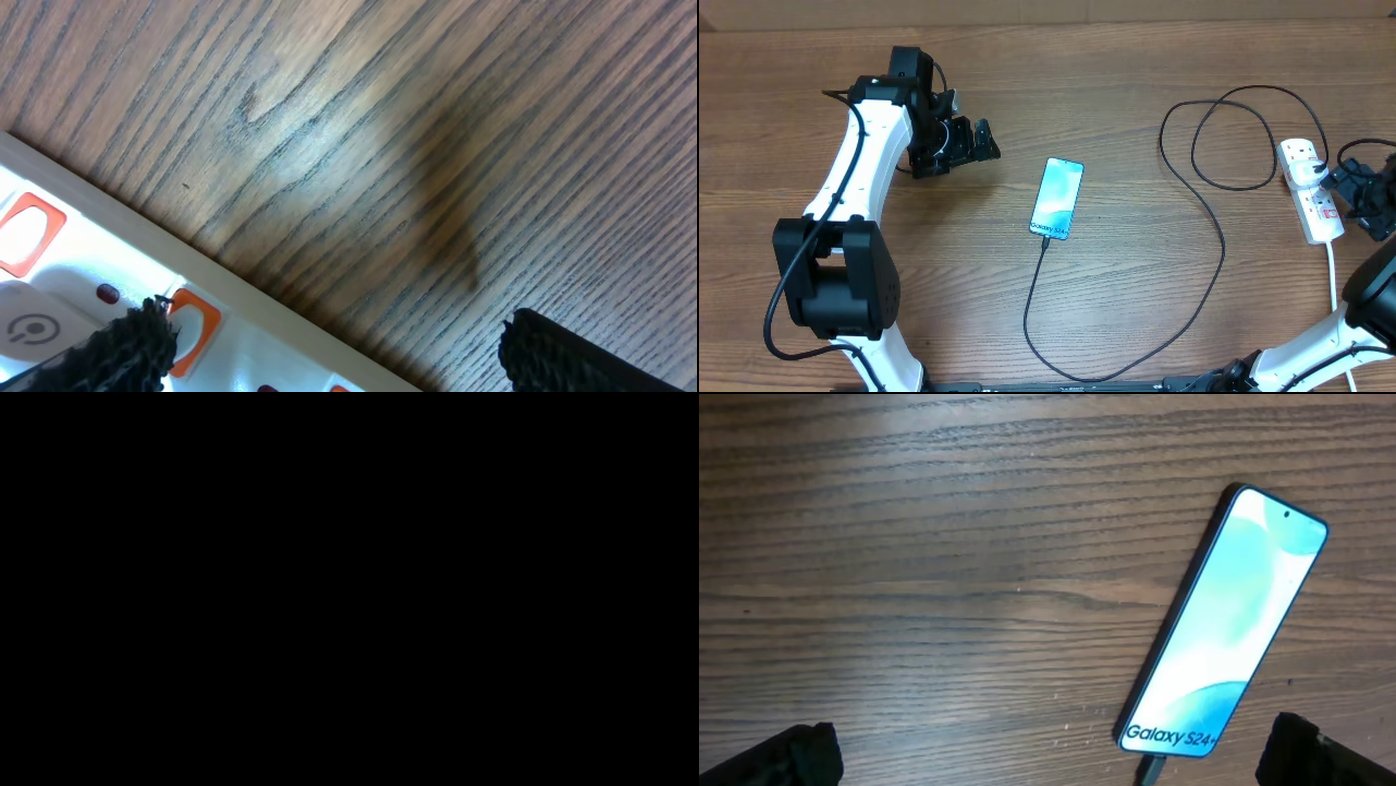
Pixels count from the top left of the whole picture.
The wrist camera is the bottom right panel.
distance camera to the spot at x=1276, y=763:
91 millimeters
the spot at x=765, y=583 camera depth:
159 millimeters
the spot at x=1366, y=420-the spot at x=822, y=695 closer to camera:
The spot at x=822, y=695
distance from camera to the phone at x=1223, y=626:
243 millimeters
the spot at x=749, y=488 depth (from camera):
147 millimeters
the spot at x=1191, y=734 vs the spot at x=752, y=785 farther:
The spot at x=1191, y=734
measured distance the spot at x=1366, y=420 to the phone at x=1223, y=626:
135 millimeters
